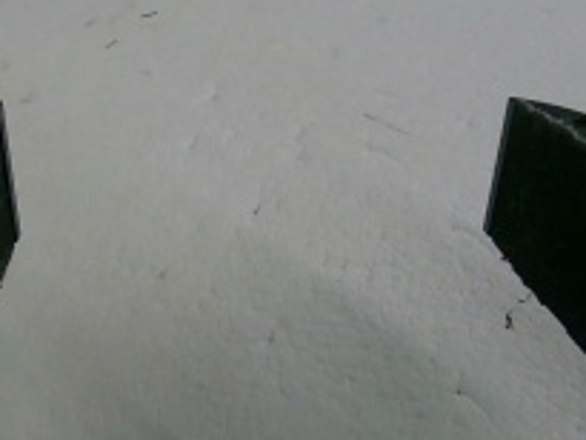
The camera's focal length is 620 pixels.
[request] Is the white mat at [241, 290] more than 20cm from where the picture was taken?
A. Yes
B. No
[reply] B
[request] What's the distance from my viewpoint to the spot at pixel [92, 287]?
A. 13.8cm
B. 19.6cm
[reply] A
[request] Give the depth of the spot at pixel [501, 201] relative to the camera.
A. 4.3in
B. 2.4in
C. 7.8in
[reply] A
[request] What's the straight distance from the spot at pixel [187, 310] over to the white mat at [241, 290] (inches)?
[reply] 0.5in
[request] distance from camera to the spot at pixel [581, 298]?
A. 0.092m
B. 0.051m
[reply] A
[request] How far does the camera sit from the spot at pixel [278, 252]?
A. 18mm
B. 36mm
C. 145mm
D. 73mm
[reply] C
